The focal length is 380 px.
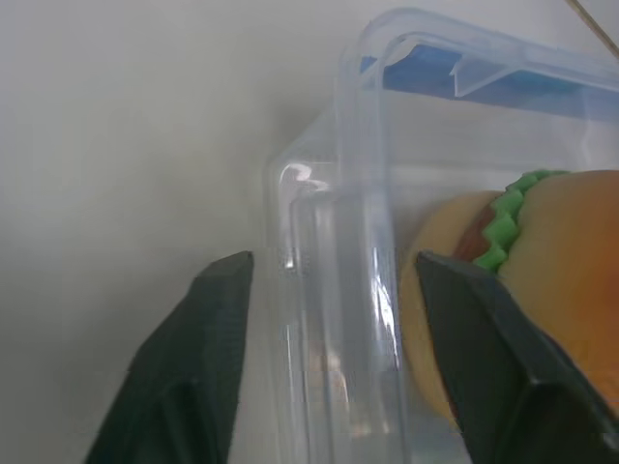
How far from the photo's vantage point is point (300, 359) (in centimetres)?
12.4

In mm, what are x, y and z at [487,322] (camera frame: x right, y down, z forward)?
(32, 16, 69)

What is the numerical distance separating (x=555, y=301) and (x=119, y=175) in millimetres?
114

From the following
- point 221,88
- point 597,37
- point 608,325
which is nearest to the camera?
point 608,325

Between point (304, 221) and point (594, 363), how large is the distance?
0.084 m

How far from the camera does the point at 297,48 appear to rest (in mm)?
126

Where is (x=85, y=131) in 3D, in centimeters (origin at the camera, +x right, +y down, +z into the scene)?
(-5.9, -2.7, 9.9)

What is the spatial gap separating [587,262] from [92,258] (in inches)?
4.81

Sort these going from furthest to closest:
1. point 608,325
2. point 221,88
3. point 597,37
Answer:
1. point 597,37
2. point 221,88
3. point 608,325

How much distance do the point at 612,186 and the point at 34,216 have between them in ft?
0.489

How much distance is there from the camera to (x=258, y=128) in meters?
0.119

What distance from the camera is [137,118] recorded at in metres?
0.105

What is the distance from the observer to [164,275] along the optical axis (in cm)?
10.2

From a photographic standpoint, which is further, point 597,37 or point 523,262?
point 597,37

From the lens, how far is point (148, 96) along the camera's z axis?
0.351 ft

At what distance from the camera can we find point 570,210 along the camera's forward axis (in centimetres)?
10.4

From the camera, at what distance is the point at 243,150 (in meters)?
0.116

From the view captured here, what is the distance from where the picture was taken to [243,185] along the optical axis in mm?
115

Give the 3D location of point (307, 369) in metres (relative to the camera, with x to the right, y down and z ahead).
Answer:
(-0.001, 0.045, 0.125)

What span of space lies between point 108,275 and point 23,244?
0.80 inches

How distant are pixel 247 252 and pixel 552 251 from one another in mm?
82

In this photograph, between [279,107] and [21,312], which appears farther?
[279,107]
